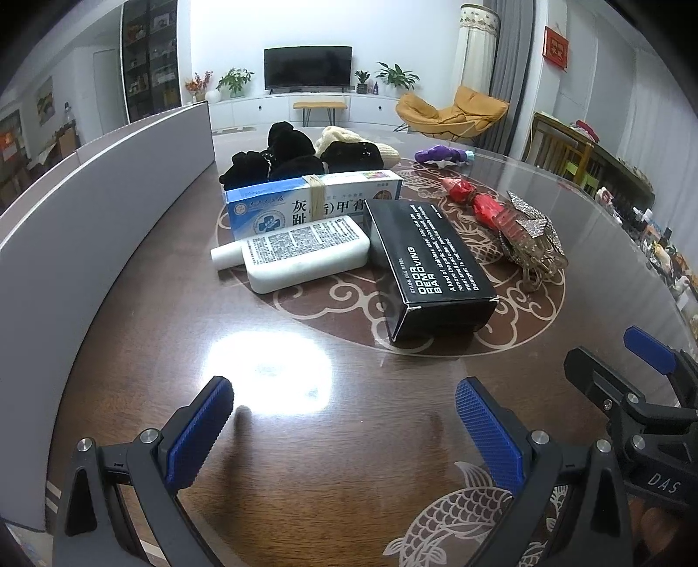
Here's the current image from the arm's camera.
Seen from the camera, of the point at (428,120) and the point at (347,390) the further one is the point at (428,120).
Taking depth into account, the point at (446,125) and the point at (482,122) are 16.0 inches apart.
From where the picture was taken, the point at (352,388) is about 5.2 inches away.
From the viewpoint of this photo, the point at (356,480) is 4.0 inches away.
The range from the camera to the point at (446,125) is 57.7 inches.
